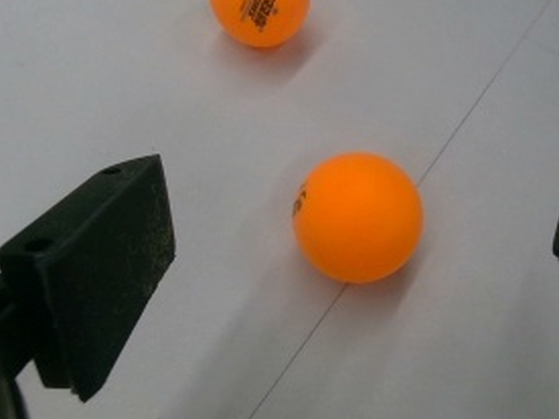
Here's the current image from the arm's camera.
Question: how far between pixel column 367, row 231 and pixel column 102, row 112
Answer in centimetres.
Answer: 12.1 centimetres.

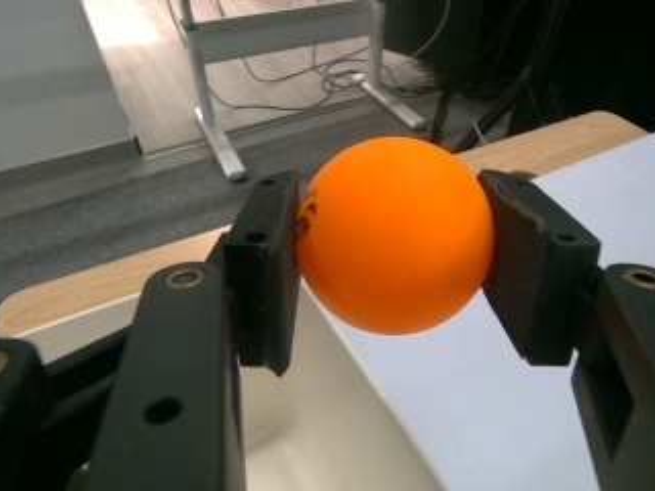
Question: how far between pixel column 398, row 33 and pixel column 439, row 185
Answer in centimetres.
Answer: 209.1 centimetres.

